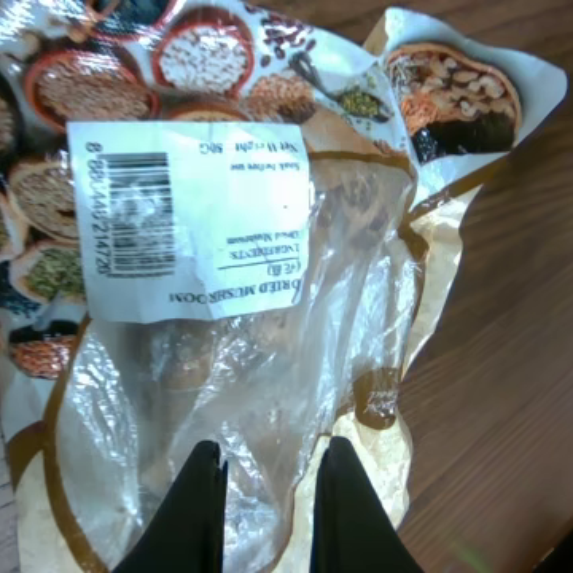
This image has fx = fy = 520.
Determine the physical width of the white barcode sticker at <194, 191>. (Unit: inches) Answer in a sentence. The estimated width of the white barcode sticker at <194, 191> is 1.9 inches.
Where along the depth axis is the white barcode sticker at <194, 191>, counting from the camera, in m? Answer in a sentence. Seen from the camera, the white barcode sticker at <194, 191> lies at a depth of 0.103 metres.
